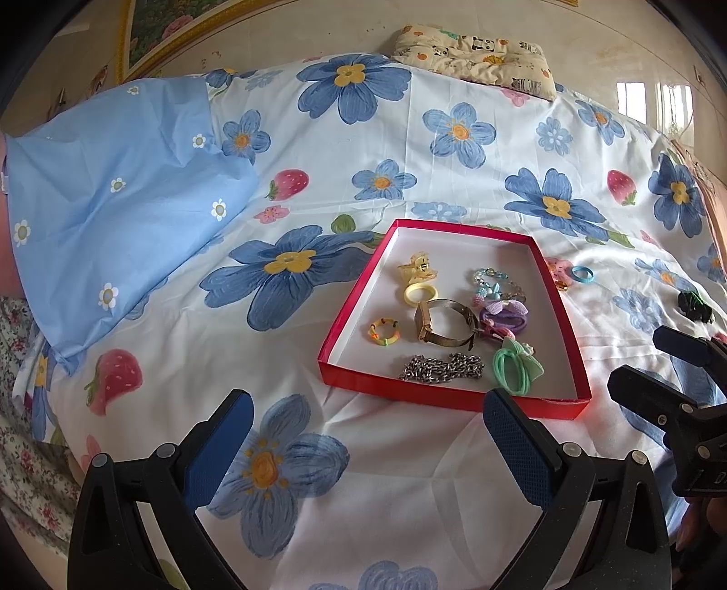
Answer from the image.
**How far away does the spot at x=521, y=329 sit from the point where this was shot?
A. 266 millimeters B. 496 millimeters C. 76 millimeters D. 142 millimeters**
A

**So how far away from us is the spot at x=257, y=135 in this picture?
A. 398 millimeters B. 607 millimeters**
B

**what depth is the spot at x=198, y=324 at
A. 348 millimeters B. 177 millimeters**
A

**Which one is farther, camera-wise: the spot at x=324, y=102 or the spot at x=311, y=316?
A. the spot at x=311, y=316 B. the spot at x=324, y=102**
B

**How do the spot at x=560, y=208 and the spot at x=490, y=282 compare, which is closer to the camera?
A. the spot at x=490, y=282 B. the spot at x=560, y=208**
A

**Using depth, how far is the spot at x=324, y=102 from the spot at x=311, y=316?
A. 995 millimeters B. 555 millimeters**
B

**How far are the spot at x=560, y=208 and the spot at x=521, y=329 from each other?
A. 521 millimeters B. 902 millimeters**
A

